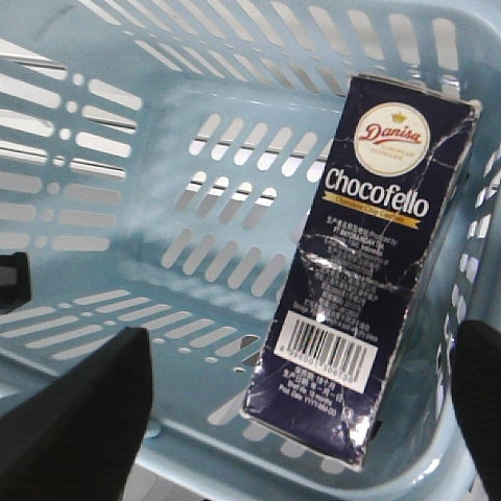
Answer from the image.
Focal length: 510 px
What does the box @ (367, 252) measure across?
roughly 41 millimeters
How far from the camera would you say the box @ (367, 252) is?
Roughly 166 millimeters from the viewpoint.
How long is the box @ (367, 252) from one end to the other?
Probably 119 millimeters.
